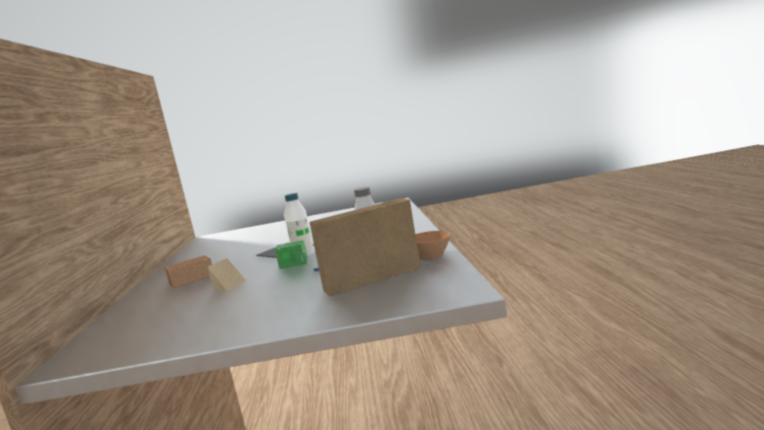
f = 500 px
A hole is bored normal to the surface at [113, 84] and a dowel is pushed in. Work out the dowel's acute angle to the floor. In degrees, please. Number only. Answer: 0
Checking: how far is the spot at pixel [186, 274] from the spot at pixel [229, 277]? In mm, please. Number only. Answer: 137
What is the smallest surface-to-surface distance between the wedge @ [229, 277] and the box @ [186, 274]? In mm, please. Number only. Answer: 87
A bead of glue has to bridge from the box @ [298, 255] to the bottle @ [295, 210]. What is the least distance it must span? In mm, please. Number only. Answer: 27
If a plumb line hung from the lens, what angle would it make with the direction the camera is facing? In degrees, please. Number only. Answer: 79
